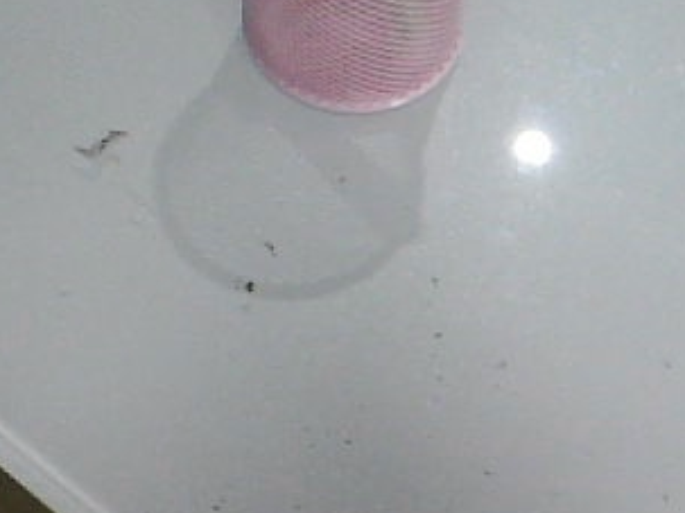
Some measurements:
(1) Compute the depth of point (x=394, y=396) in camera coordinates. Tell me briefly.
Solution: The distance from the camera to point (x=394, y=396) is 35.8 centimetres.
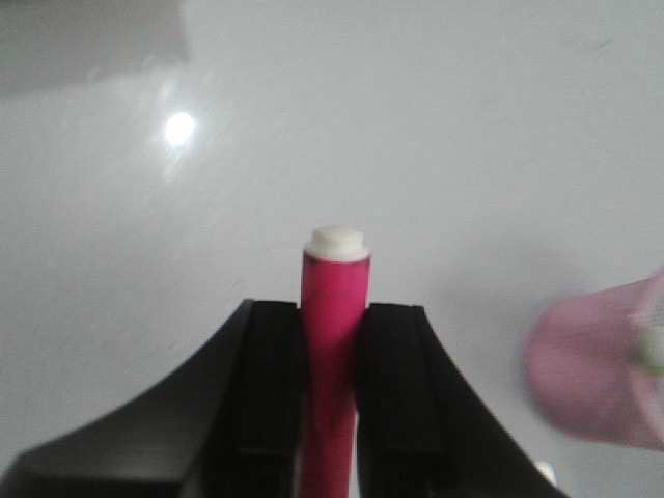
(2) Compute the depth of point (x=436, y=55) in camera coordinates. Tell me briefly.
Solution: The distance from the camera to point (x=436, y=55) is 32.9 centimetres.
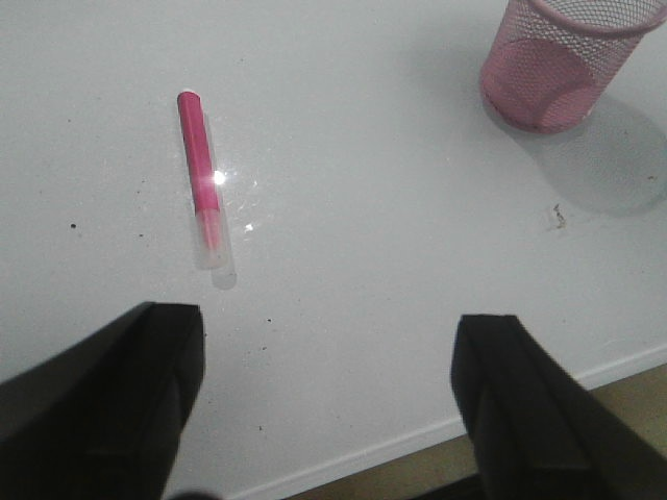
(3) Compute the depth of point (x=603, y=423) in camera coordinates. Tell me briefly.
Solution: The distance from the camera to point (x=603, y=423) is 8.1 centimetres.
